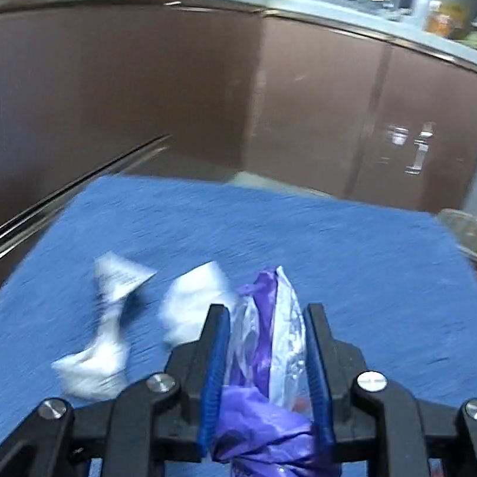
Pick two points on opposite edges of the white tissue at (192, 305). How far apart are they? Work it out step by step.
Physical span: about 6.6 cm
Opposite edges: (163, 322), (228, 286)
Apparent span = sqrt((228 - 163)^2 + (322 - 286)^2) = 74 px
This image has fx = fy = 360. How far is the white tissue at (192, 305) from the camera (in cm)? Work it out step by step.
Depth = focal length * physical span / apparent span = 360 * 6.6 / 74 = 32.1 cm
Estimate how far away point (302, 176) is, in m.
1.440
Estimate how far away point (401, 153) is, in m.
1.261
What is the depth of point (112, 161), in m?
0.665
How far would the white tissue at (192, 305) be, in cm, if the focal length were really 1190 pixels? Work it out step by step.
Depth = focal length * physical span / apparent span = 1190 * 6.6 / 74 = 106.1 cm
